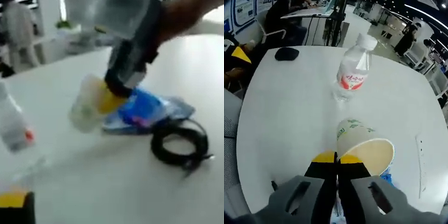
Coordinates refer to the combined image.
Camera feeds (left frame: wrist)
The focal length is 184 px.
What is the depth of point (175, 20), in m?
0.200
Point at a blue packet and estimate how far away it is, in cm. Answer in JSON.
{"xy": [149, 110], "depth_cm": 37.9}
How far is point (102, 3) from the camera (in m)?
0.167
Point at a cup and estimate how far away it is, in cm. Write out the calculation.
Pixel: (85, 99)
Opposite edges: (78, 92), (104, 117)
Size in the image = sqrt((104 - 78)^2 + (117 - 92)^2) = 36 px
Actual size: about 5.9 cm
Distance from the camera = focal length * actual size / size in the image = 184 * 5.9 / 36 = 30.2 cm
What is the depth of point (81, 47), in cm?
283.0
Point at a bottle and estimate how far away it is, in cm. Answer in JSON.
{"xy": [9, 122], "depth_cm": 23.6}
